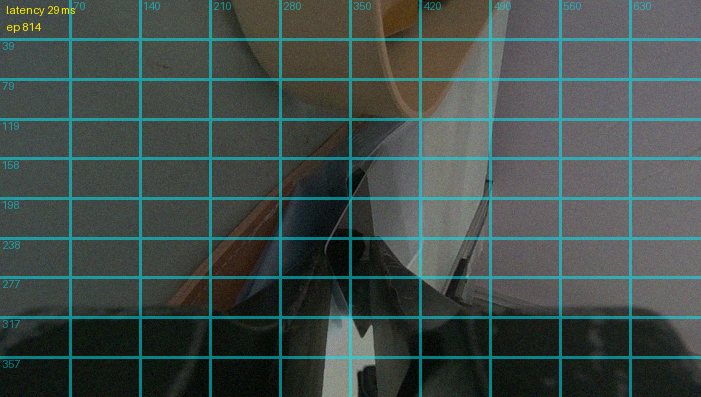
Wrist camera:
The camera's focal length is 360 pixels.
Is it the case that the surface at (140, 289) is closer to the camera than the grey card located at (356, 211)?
yes
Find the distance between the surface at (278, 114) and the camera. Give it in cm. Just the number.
11
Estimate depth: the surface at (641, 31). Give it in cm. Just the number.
47
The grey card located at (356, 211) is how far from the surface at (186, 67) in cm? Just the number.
8
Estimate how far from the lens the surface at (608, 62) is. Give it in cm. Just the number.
50
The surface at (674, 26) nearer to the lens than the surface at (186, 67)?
no
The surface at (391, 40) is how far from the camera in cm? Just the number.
15
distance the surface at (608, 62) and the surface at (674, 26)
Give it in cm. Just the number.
7
